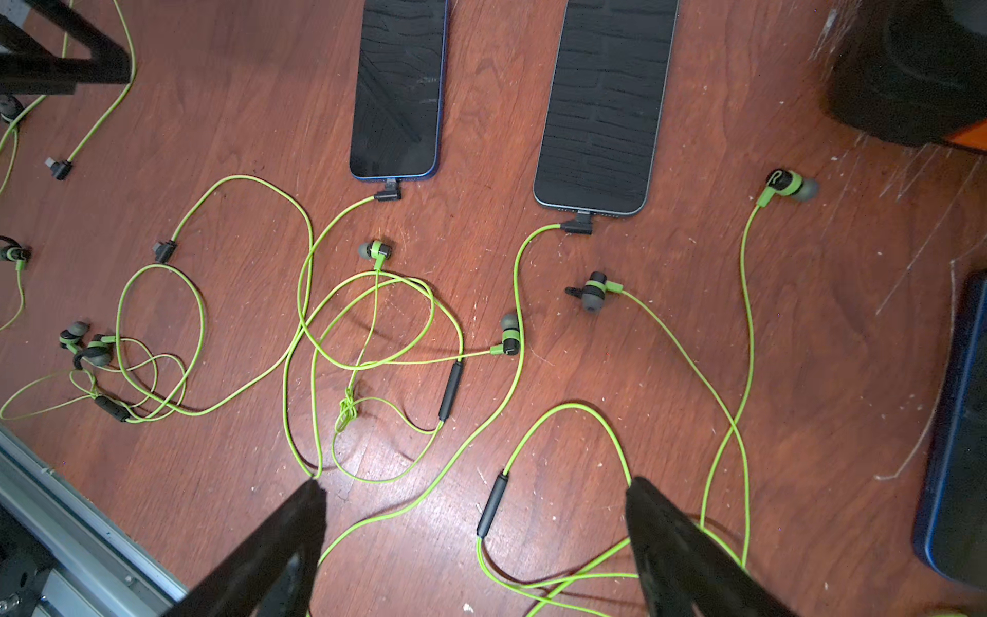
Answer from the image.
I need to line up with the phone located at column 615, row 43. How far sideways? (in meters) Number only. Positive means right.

+0.089

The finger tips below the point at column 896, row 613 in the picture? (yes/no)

no

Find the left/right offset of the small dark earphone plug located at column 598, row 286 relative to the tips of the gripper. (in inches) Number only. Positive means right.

+2.8

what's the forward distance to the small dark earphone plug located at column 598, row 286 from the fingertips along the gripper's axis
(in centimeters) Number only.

12.7

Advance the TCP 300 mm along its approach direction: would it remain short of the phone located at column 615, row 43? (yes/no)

no

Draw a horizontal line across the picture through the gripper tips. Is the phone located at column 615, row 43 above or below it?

above

